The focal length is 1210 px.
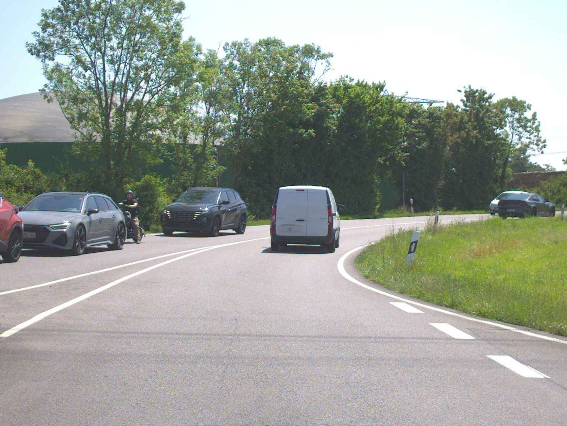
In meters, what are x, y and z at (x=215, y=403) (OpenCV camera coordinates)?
(-0.51, 1.41, 9.07)

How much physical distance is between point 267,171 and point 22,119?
20.4 m

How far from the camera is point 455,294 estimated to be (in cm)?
1819

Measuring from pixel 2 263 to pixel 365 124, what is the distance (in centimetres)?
4157

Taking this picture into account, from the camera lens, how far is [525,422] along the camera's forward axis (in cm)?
858

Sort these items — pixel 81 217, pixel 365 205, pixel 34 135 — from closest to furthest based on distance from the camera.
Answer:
pixel 81 217 → pixel 365 205 → pixel 34 135

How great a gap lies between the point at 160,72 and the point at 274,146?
1203cm

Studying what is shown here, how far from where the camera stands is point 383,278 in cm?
2338

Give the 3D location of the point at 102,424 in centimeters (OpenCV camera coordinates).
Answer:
(-121, 140, 810)

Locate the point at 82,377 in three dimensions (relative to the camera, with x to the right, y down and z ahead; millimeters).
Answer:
(-1667, 1354, 10057)

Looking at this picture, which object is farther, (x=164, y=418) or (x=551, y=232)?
(x=551, y=232)

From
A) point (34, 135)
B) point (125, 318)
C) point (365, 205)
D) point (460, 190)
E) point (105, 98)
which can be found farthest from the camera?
point (460, 190)

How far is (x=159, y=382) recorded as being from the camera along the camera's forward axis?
1002cm

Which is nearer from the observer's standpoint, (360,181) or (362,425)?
(362,425)

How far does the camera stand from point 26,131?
71.5 m

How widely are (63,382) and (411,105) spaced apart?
5739 centimetres

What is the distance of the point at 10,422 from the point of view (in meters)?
8.11

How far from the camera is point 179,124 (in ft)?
157

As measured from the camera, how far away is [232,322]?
1474cm

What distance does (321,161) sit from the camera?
62339mm

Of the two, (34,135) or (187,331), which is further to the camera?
(34,135)

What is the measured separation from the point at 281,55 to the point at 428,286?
43.5 metres

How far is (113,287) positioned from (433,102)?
194 feet
